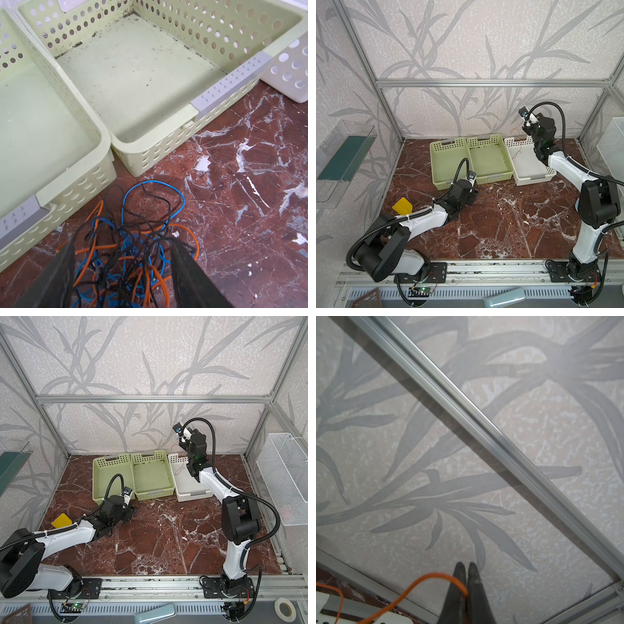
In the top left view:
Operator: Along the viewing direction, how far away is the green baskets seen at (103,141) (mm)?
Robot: Close to 119 millimeters.
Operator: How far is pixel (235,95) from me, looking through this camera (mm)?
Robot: Around 219 millimeters.
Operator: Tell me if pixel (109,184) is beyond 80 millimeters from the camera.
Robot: Yes
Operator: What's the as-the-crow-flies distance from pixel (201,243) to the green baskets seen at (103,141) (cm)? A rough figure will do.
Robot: Just about 13 centimeters.
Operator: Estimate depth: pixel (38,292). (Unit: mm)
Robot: I'd estimate 56 millimeters.
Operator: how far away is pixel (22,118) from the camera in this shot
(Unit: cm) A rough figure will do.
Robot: It's 23 centimeters away.
